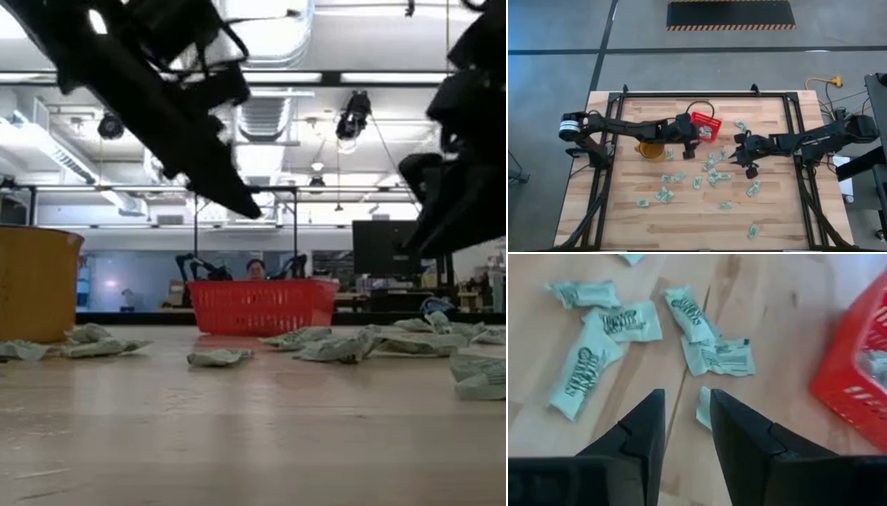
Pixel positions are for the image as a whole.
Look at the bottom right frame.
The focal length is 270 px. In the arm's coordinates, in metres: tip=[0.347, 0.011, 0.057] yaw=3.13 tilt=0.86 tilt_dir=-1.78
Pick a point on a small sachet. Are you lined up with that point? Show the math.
Small sachet: at (703, 409)
Going straight down, the gripper lands at: (659, 437)
Error right in the picture: about 0.029 m
Error up in the picture: about 0.020 m
Picture right, in the arm's axes = (cos(yaw), sin(yaw)) = (cos(3.13), sin(3.13)) = (-1.000, 0.012)
Picture up, in the arm's axes = (-sin(yaw), cos(yaw)) = (-0.012, -1.000)
Move = error right * picture right + error up * picture up = 0.029 * (-1.000, 0.012) + 0.020 * (-0.012, -1.000) = (-0.029, -0.020) m
New position = tip + move = (0.347, 0.011) + (-0.029, -0.020) = (0.318, -0.009) m
Distance to move = sqrt((-0.029)^2 + (-0.020)^2) = 0.035 m
Lined up (within 0.02 m)? 0.035 >= 0.02, so no
